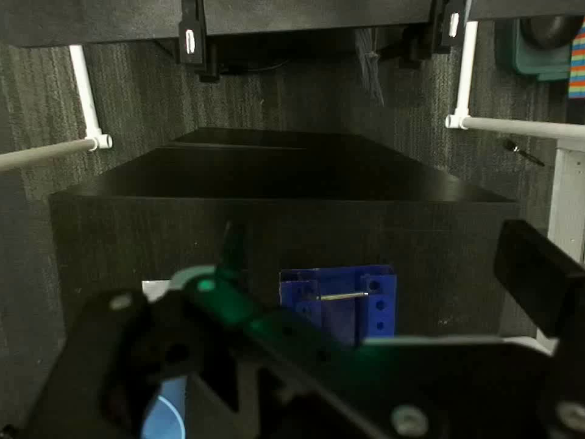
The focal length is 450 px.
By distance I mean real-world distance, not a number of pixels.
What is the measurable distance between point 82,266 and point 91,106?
1005 millimetres

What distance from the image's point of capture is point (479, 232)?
0.494m

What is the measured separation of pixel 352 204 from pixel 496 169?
1175mm

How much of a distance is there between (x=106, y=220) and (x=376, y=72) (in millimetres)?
1112

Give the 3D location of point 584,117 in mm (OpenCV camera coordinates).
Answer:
(964, -335, 1457)

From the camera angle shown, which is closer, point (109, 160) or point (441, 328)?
point (441, 328)

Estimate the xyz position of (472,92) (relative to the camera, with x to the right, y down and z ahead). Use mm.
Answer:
(586, -412, 1445)

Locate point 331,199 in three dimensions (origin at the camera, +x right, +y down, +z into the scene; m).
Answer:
(0.044, -0.022, 0.493)

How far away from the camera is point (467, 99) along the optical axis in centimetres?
144.6

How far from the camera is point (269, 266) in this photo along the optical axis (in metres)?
0.493

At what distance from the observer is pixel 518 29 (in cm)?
133.5

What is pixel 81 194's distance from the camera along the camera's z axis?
0.480m

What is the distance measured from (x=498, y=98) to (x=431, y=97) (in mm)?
235

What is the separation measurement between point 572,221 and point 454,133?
21.76 inches

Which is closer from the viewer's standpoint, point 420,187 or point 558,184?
point 420,187

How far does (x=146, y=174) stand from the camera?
608mm

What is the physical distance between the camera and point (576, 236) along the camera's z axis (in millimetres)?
1566

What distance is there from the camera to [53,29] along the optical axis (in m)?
0.431

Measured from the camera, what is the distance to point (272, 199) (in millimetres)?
488

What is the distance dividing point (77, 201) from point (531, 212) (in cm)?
149.0
